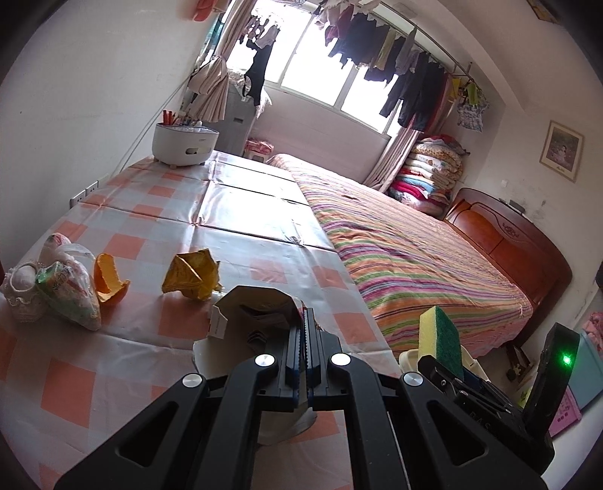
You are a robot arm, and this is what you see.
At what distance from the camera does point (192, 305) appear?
about 9.5 inches
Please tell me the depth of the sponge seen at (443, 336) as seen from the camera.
about 7.8 inches
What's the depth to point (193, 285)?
about 8.7 inches
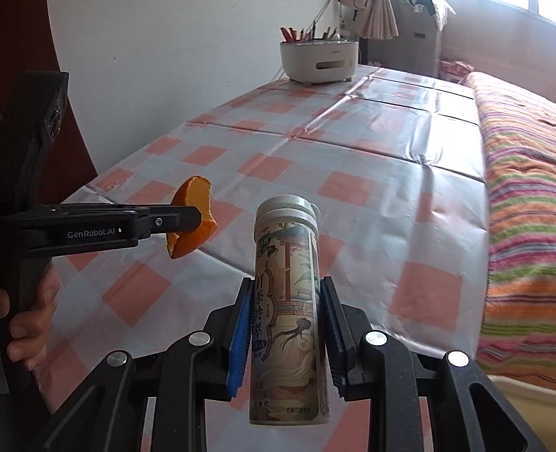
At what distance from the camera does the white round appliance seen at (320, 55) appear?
about 22.9 inches
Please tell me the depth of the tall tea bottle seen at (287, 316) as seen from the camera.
about 3.8 inches
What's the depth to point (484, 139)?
about 17.9 inches
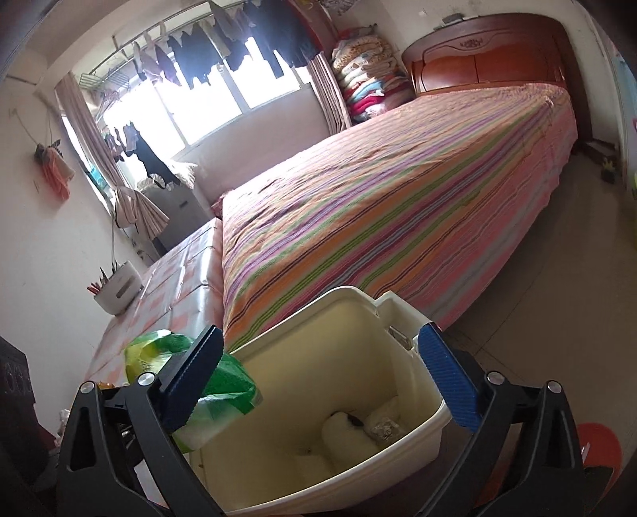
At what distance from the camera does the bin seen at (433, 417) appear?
about 4.3 inches
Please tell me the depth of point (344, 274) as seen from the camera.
about 14.4 inches
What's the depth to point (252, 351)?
about 9.3 inches
